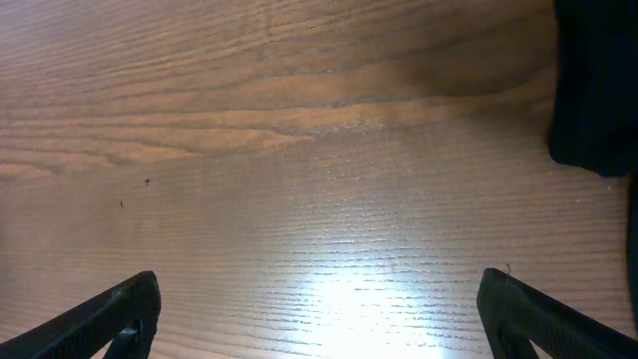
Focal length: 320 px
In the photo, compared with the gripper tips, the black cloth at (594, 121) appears higher.
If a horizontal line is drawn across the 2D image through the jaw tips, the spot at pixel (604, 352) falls below it.
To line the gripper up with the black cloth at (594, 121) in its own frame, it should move 0.143m to the right and 0.029m up.
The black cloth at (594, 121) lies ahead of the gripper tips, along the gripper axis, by 0.091m.
